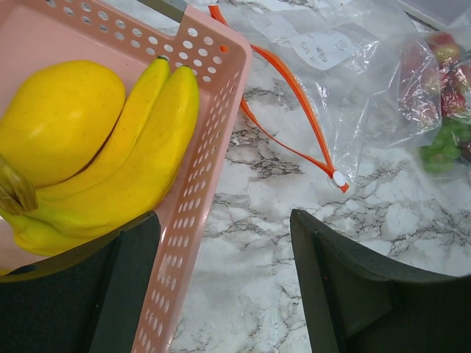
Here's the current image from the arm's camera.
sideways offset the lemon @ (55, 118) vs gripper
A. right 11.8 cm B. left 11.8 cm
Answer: B.
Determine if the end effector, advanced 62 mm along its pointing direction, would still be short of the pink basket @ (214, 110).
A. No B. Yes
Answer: B.
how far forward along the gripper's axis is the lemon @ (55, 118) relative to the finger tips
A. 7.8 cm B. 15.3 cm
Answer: A.
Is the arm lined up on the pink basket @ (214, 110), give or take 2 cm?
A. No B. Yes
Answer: A.
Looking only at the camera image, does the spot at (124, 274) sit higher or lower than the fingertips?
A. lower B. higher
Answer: A.
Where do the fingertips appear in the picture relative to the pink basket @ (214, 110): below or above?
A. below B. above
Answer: A.
